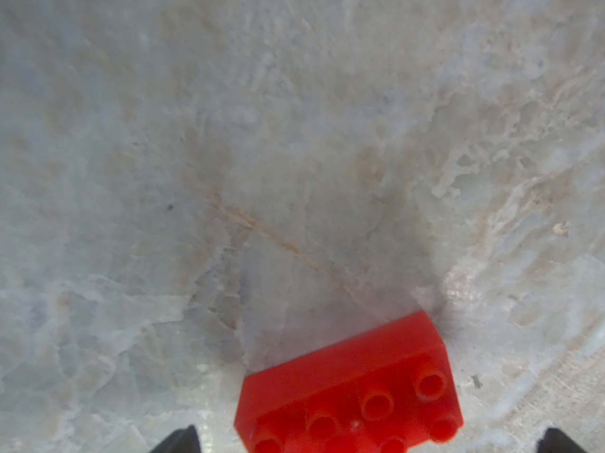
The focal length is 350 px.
camera to the red brick at pixel 350,402 distance pls
Answer in a sentence.
Answer:
The camera is 9.8 cm from the red brick at pixel 350,402.
What is the direct line distance between the spot at 573,227 and the red brick at pixel 350,402? Tell me briefly.
Answer:
roughly 9.0 cm
What distance is there between the spot at 298,452 and the worktop at pixel 581,141? Tell me briefly.
Answer:
Just about 12.4 cm.
what's the real distance the spot at 441,261 to the spot at 525,52
Answer in a sentence.
Answer:
I'd say 6.1 cm.
Looking at this photo, what's the depth of the worktop at pixel 581,141? Tell me briefly.
Answer:
About 9.7 cm.
How much distance separates the camera from the spot at 441,261? Tell me briefly.
Answer:
About 10.8 cm.
